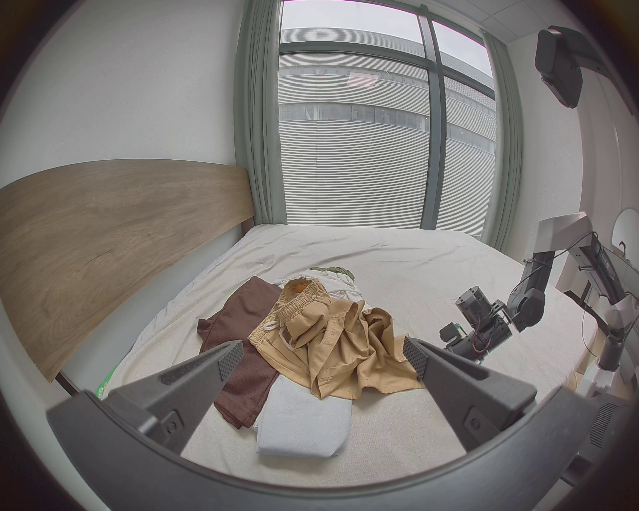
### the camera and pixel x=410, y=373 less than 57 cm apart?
Yes.

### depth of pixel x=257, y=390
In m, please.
About 0.244 m.

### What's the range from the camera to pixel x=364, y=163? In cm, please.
About 133.9 cm.

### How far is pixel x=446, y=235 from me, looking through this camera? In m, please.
About 1.243 m.

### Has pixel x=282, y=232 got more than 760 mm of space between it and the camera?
Yes.

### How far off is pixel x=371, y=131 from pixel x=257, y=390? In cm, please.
About 171.4 cm.

